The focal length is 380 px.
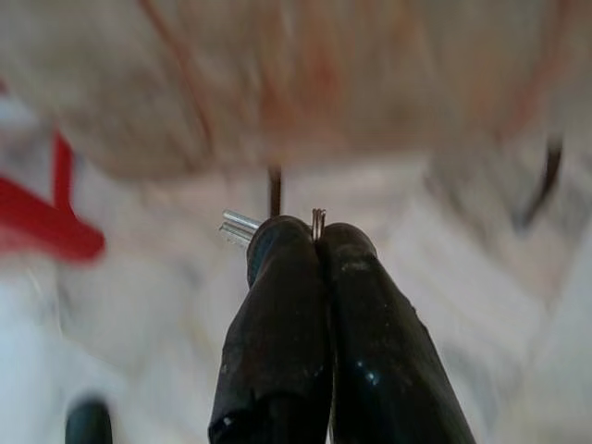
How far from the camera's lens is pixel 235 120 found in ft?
1.273

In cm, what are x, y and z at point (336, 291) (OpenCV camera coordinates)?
(0.7, 1.4, 6.7)

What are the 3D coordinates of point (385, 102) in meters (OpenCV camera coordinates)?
(0.093, -0.118, 0.383)

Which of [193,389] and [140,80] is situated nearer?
[140,80]

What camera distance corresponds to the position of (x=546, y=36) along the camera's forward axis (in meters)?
0.318

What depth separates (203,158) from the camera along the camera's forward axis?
0.453 m

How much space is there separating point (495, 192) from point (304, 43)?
0.645 metres

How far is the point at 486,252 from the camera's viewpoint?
0.734 metres

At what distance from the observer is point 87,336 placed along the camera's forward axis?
676 mm

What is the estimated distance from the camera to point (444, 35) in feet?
1.000

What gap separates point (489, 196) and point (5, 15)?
0.810 m

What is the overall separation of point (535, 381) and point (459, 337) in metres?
0.146

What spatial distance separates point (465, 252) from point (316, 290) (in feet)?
2.446

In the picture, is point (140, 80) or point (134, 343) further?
point (134, 343)

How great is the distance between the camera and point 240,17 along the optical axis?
0.270 m

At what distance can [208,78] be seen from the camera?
0.326 meters

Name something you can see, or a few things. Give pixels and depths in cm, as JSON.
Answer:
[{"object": "key", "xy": [240, 226], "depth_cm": 11.6}]

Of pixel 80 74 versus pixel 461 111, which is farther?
pixel 461 111
